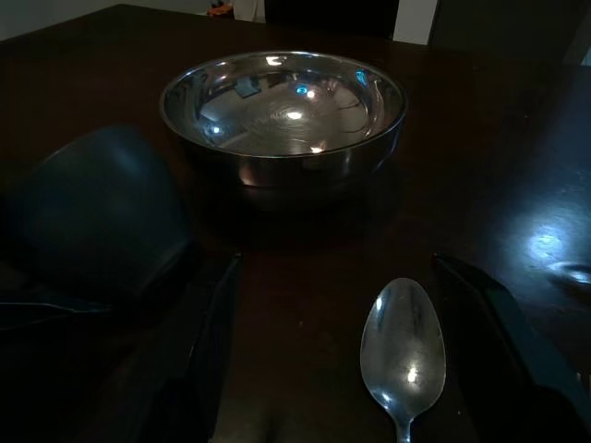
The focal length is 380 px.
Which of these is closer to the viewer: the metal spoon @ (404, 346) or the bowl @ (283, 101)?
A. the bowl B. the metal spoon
B. the metal spoon
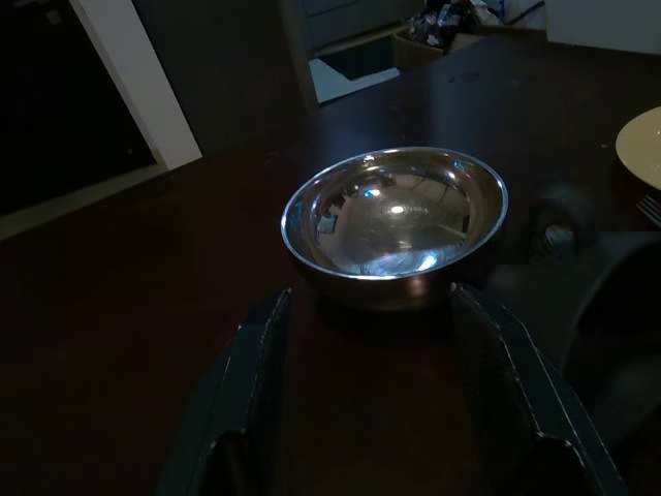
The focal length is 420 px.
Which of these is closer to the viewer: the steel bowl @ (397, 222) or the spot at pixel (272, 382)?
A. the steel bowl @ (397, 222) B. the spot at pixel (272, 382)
B. the spot at pixel (272, 382)
